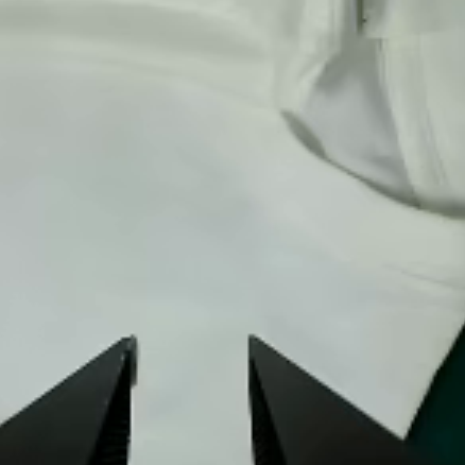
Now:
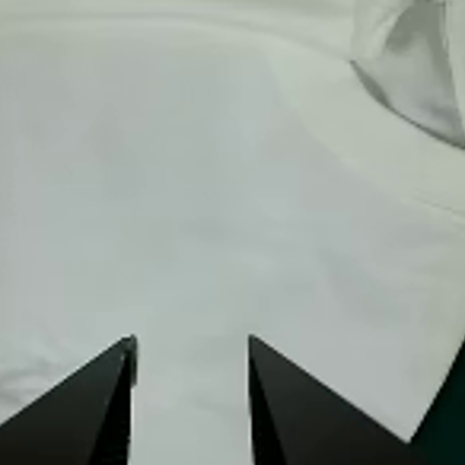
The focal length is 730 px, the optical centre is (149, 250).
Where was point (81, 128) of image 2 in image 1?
out of view
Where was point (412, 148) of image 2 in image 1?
[353, 202]
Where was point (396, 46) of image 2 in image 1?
[326, 89]
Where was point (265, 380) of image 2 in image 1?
on the gripper
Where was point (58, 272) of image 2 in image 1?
out of view
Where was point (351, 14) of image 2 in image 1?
[274, 51]
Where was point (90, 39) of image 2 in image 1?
out of view
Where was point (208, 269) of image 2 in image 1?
[139, 327]
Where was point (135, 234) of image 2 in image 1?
[55, 291]
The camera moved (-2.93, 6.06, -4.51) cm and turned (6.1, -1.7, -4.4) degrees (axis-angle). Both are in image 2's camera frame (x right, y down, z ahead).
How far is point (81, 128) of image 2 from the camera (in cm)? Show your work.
Same point in image 1: out of view, so can't triangulate
Depth ≈ 37.7 cm
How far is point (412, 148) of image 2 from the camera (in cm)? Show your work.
Same point in image 1: (353, 202)
Lens distortion: small
With the camera's turn undone = (353, 202) rotated by (-6.1, 1.7, 4.4) degrees = (377, 296)
Disparity in y = 296 − 148 = 148 px
Pixels from centre = 296 − 250 = 46 px
Depth = (focal length × move down − pixels from centre × move ahead) / disparity = (730 × 6.06 − 46 × (-4.51)) / 148 = (4423.8 − (-207.46)) / 148 = 4631.26 / 148 = 31.3 cm
